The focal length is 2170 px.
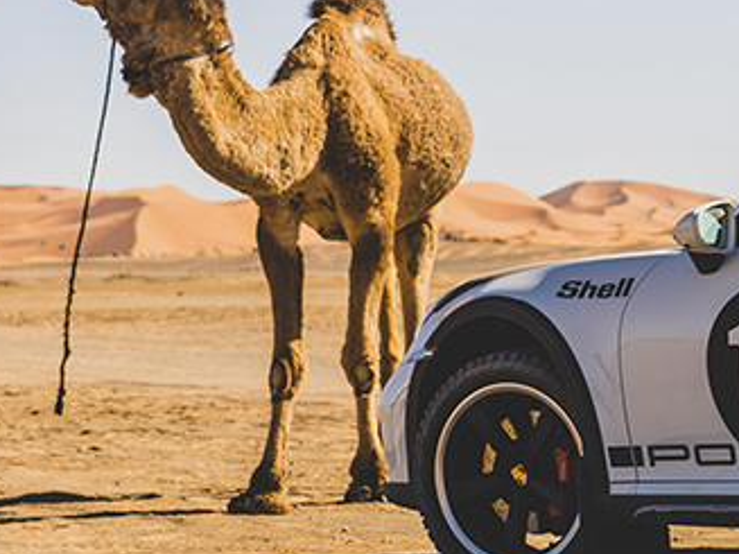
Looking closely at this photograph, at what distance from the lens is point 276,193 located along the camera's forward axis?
11575mm

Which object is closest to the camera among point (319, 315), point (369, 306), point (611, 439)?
point (611, 439)

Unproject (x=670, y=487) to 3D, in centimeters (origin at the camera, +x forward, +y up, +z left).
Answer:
(763, -75, -106)

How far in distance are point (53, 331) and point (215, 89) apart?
2255cm

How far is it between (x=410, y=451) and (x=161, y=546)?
2038 millimetres

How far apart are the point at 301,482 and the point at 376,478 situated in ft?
3.49

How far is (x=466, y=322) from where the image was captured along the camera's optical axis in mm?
8516

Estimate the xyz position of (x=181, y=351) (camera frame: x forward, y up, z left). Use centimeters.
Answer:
(2740, -93, 228)

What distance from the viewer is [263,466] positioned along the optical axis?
455 inches

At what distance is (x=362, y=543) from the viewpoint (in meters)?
10.0

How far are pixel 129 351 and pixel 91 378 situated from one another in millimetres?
4735

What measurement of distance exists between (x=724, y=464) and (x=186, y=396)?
13.0m

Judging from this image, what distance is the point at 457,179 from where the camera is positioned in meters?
14.3

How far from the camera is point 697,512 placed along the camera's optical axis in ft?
24.7

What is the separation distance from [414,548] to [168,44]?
276 centimetres

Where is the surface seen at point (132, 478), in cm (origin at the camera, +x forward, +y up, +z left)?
(1350, -122, 142)

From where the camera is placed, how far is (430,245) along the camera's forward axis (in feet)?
45.8

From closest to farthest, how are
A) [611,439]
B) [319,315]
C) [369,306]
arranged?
1. [611,439]
2. [369,306]
3. [319,315]

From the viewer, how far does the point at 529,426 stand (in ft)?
27.6

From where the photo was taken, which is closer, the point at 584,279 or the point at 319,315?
the point at 584,279

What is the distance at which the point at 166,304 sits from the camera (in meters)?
39.9

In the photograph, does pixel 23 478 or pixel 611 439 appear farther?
pixel 23 478

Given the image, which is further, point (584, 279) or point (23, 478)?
point (23, 478)
